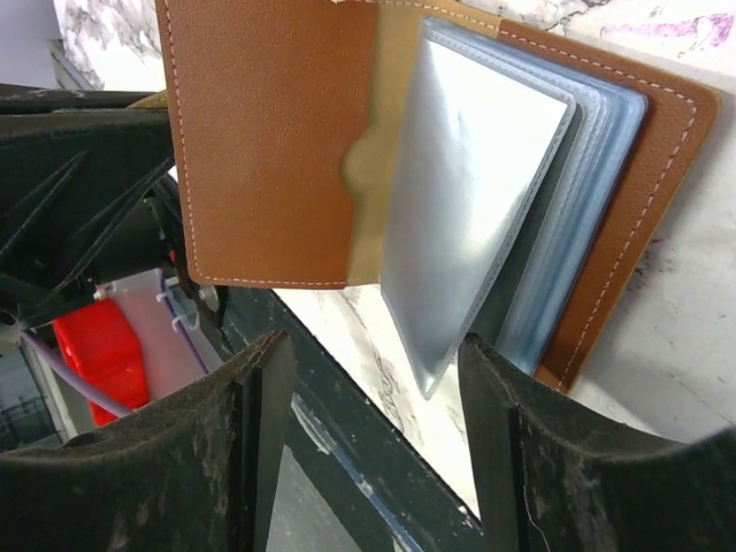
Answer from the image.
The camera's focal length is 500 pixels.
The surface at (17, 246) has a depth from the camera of 17.4 cm.
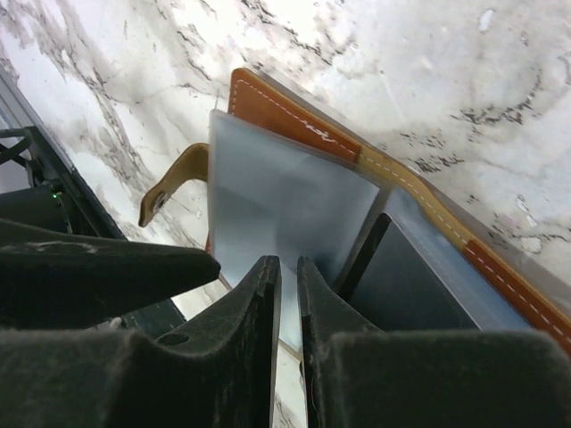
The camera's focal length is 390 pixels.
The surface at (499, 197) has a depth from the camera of 9.6 cm.
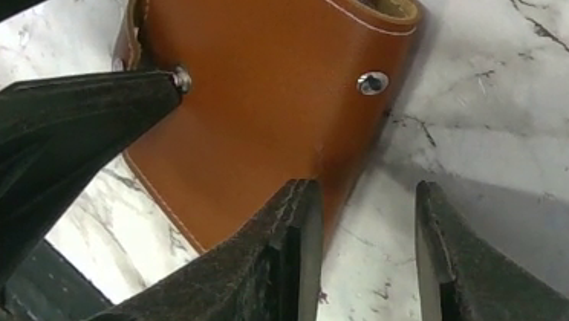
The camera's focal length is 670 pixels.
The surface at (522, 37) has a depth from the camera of 12.1 cm.
